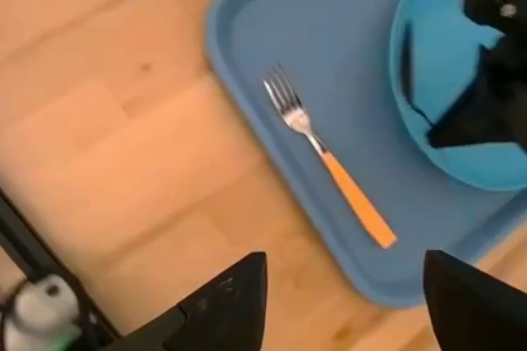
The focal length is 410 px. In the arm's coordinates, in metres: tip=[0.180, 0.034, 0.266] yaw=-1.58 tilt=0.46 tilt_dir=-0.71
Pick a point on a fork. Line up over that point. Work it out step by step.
Fork: pixel (356, 196)
Spot straight below the gripper: (232, 217)
Error right in the image ≈ 0.118 m
Error up in the image ≈ 0.018 m
Image right, in the arm's axes = (cos(yaw), sin(yaw)) = (cos(-1.58), sin(-1.58)) = (-0.009, -1.000)
Image up, in the arm's axes = (-sin(yaw), cos(yaw)) = (1.000, -0.009)
Move = error right × image right + error up × image up = 0.118 × (-0.009, -1.000) + 0.018 × (1.000, -0.009) = (0.017, -0.118) m
Goal = tip + move = (0.180, 0.034) + (0.017, -0.118) = (0.197, -0.084) m
Length of the move = √(0.017² + (-0.118)²) = 0.119 m
Lined up before the move (within 0.02 m)? 0.119 ≥ 0.02, so no
